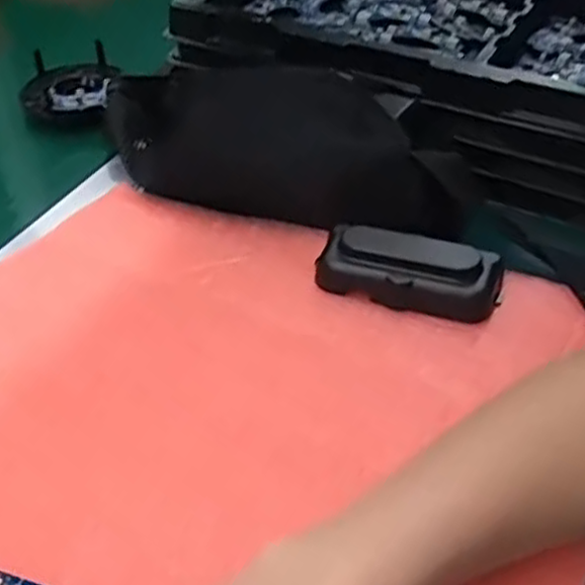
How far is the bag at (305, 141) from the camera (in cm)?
52.0
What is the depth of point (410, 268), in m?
0.433
